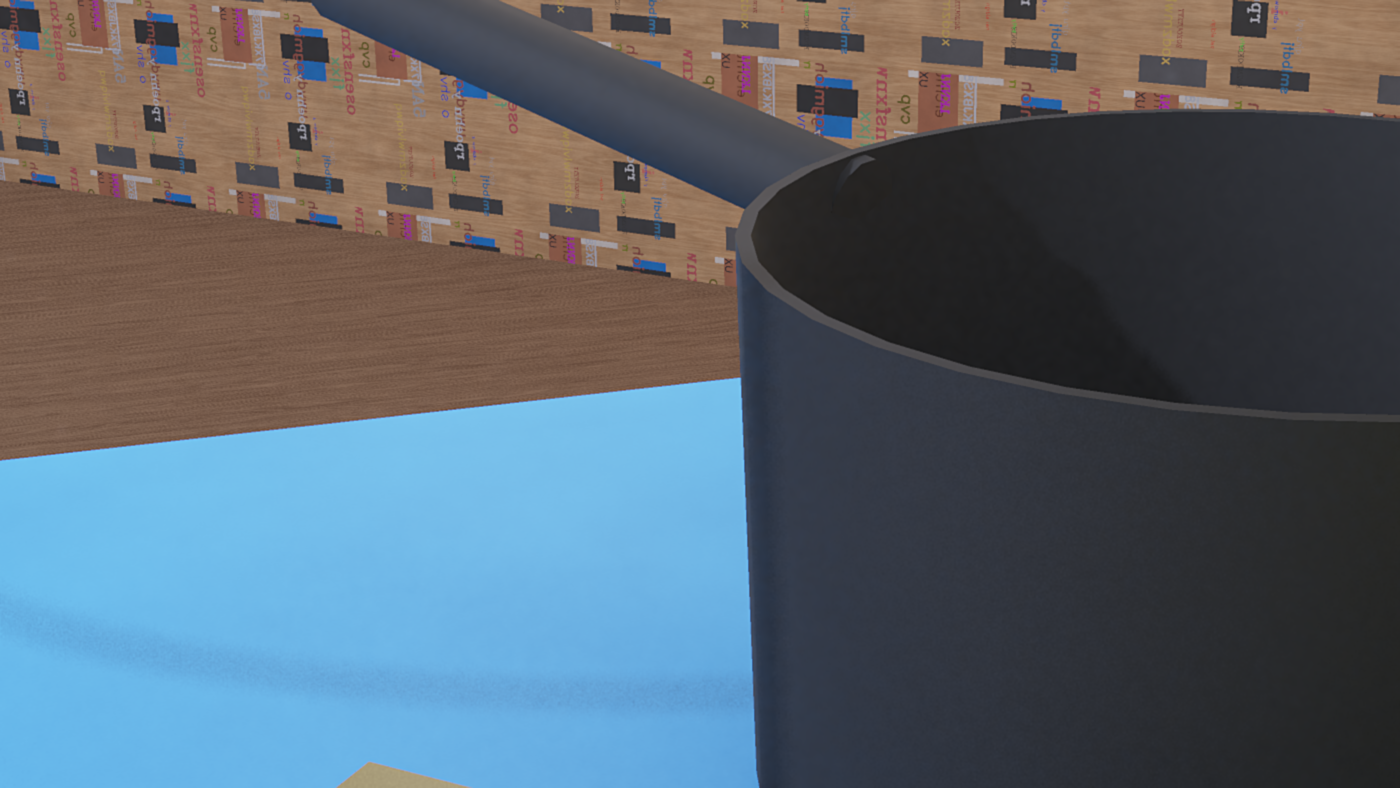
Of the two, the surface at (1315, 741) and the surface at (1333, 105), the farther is the surface at (1333, 105).
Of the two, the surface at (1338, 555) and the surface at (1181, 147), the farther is the surface at (1181, 147).
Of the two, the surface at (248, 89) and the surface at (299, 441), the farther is the surface at (248, 89).
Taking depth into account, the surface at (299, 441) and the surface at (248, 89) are 2916 millimeters apart.
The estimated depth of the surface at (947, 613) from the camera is 365 millimeters.
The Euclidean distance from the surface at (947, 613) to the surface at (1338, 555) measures 64 millimeters.
